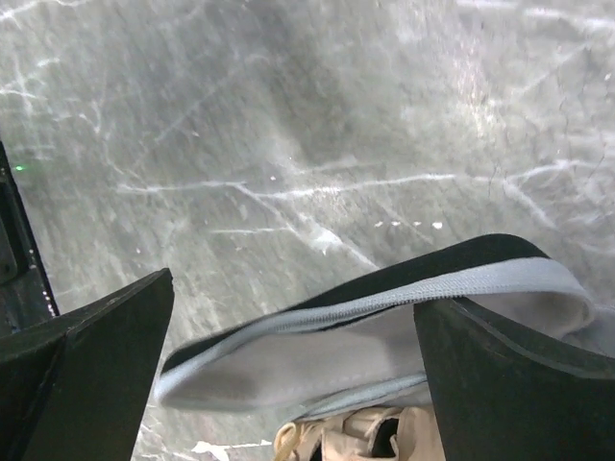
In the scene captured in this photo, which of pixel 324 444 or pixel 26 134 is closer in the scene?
pixel 324 444

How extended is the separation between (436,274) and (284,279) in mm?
134

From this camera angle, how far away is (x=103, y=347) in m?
0.100

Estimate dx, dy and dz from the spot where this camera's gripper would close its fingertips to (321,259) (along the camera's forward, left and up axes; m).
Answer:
(0.086, -0.014, 0.002)

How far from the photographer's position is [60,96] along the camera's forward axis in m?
0.317

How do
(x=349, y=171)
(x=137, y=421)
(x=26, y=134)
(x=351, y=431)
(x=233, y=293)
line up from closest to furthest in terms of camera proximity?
(x=137, y=421) < (x=351, y=431) < (x=349, y=171) < (x=233, y=293) < (x=26, y=134)

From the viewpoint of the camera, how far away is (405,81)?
0.201 m

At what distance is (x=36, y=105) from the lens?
331mm

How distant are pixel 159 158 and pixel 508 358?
0.837 ft

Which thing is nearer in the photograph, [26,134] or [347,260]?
[347,260]

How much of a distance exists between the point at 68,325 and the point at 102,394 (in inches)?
0.77

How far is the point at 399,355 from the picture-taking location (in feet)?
0.599

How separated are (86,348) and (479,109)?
179 mm

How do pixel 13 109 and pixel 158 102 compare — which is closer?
pixel 158 102

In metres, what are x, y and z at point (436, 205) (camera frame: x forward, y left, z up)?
(0.203, -0.063, 0.012)

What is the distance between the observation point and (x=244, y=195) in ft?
0.829

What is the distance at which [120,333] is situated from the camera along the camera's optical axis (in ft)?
0.358

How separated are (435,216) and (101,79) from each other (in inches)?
9.84

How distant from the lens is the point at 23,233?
14.19 inches

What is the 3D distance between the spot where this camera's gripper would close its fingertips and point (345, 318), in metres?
0.026

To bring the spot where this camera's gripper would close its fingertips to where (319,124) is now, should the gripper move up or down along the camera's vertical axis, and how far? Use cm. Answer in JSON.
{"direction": "up", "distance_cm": 7.5}

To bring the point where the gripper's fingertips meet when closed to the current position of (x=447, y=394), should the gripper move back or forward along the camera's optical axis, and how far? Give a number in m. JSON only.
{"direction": "back", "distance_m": 0.039}

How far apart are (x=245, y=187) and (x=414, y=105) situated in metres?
0.108

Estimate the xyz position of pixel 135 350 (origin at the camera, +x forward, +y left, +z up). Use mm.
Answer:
(117, 49, -34)

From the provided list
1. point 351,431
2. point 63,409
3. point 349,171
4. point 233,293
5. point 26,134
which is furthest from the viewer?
point 26,134

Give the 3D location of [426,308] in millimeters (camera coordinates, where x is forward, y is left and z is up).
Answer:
(128, -36, -24)

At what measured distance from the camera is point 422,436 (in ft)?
0.584
